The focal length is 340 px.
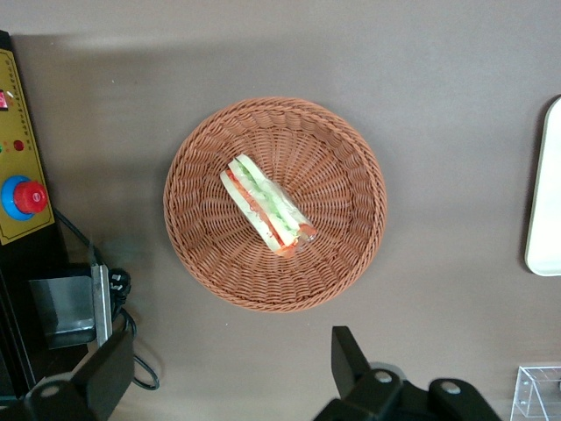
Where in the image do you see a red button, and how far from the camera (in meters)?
(27,197), 0.429 meters

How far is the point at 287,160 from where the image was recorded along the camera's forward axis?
1.549ft

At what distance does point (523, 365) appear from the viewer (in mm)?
564

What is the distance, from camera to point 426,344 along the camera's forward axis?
55.7 cm

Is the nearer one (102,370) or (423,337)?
(102,370)

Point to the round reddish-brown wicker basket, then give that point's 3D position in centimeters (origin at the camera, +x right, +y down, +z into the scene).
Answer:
[341, 263], at (8.3, 6.9, 48.2)

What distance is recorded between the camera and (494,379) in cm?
57.2

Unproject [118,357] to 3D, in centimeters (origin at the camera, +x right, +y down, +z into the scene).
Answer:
(-6.3, 5.5, 13.0)

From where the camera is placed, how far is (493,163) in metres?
0.479

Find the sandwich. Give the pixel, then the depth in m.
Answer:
(266, 203), 0.406 m

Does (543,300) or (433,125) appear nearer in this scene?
(433,125)

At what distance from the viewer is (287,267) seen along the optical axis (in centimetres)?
50.9

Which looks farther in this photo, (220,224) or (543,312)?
(543,312)

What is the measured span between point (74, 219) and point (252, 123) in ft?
1.019

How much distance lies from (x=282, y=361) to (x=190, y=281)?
207 mm

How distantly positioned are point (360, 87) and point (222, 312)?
1.307 feet

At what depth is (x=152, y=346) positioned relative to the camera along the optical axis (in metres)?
0.569

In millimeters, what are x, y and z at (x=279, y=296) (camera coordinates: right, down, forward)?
(-5, 118, 492)

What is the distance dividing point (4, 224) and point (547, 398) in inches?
33.80

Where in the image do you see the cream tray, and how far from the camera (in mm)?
(545, 210), 491 mm

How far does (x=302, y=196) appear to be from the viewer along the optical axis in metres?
0.483
